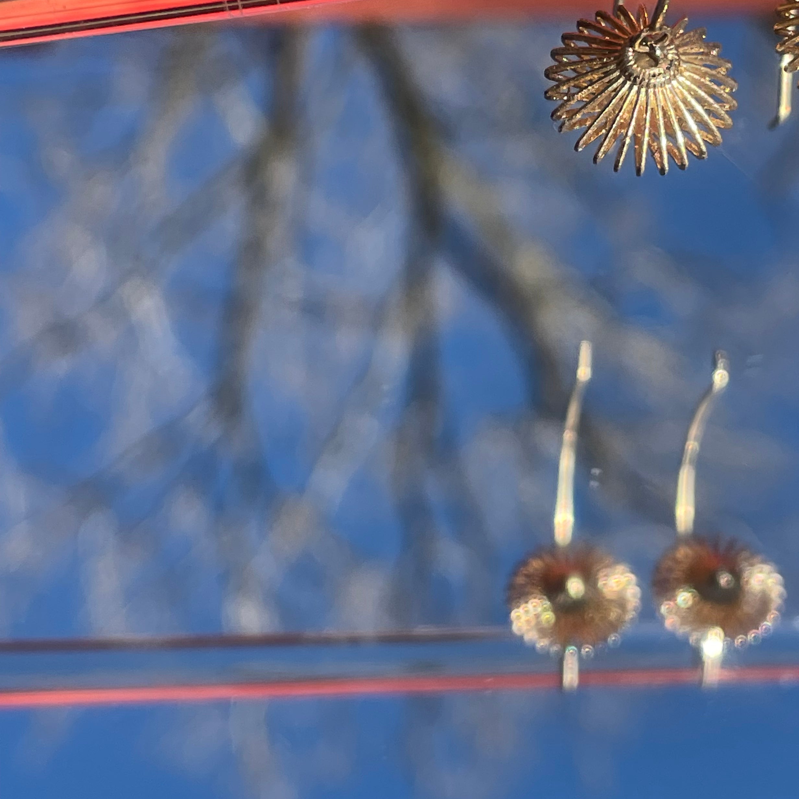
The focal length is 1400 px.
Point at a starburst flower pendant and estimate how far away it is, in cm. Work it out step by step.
Location: (640, 89)
Opposite edges: (549, 67), (729, 111)
Size in pixels = √((729 − 549)² + (111 − 67)²) = 185 px
True size ≈ 1.2 cm
Depth = focal length × true size / size in pixels = 1400 × 1.2 / 185 = 9.1 cm
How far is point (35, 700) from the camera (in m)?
0.128
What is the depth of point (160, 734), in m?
0.127
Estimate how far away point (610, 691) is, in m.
0.128
